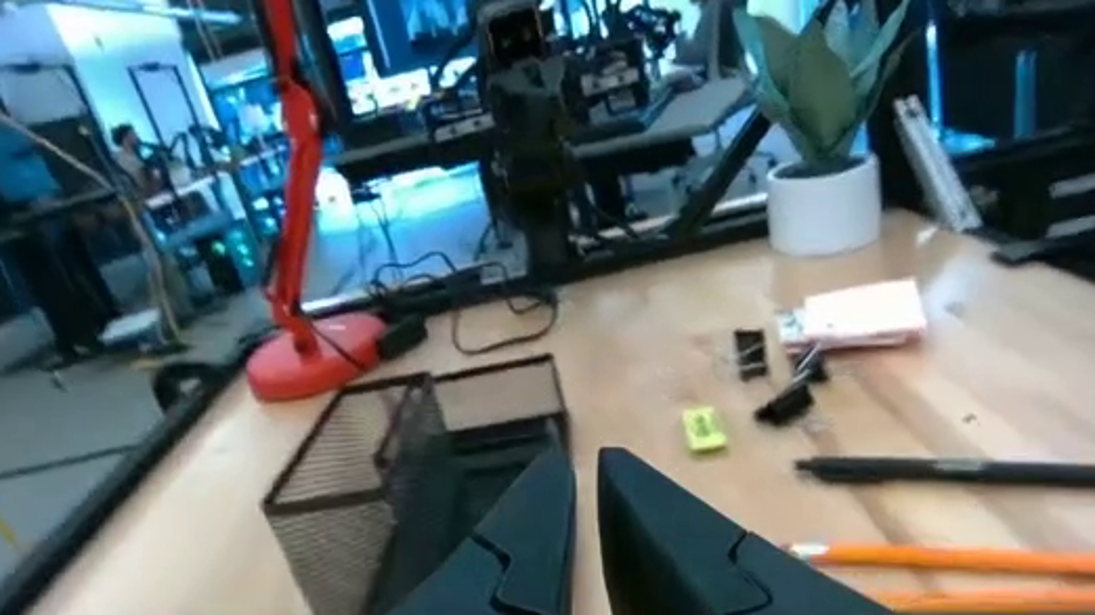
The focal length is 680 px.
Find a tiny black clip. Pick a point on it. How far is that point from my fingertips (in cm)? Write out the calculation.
Where the fingertips would meet: pixel (575, 471), depth ≈ 11.0 cm
Tiny black clip: pixel (789, 406), depth ≈ 40.1 cm
Ahead = object depth - fingertip depth = 40.1 - 11.0 = 29.1 cm
Right of the fingertips ≈ 15.3 cm
Down from the fingertips ≈ 1.3 cm
Straight-line distance = √(ahead² + right² + down²) = √(29.1² + 15.3² + 1.3²) = 32.9 cm
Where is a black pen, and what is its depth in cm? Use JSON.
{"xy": [831, 469], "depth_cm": 34.5}
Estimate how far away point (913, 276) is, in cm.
53.2
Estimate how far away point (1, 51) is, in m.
3.868
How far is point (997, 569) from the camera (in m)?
0.270
